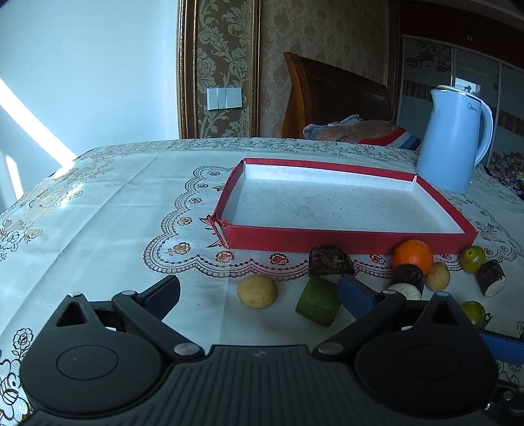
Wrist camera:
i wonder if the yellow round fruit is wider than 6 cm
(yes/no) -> No
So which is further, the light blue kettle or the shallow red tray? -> The light blue kettle
